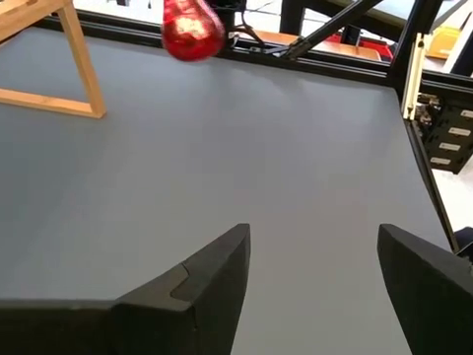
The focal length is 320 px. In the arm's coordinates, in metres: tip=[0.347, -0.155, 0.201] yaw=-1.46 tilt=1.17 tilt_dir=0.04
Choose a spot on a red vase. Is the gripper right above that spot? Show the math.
Red vase: at (194, 39)
Where the gripper would land: below the image
Gap right in the image ≈ -0.098 m
Gap up in the image ≈ 0.278 m
Image right, in the arm's axes = (cos(yaw), sin(yaw)) = (cos(-1.46), sin(-1.46)) = (0.111, -0.994)
Image up, in the arm's axes = (-sin(yaw), cos(yaw)) = (0.994, 0.111)
Move = gap right × image right + gap up × image up = -0.098 × (0.111, -0.994) + 0.278 × (0.994, 0.111) = (0.265, 0.128) m
Target = tip + move = (0.347, -0.155) + (0.265, 0.128) = (0.612, -0.027) m
Length of the move = √(0.265² + 0.128²) = 0.294 m
Lined up (within 0.02 m)? 0.294 ≥ 0.02, so no
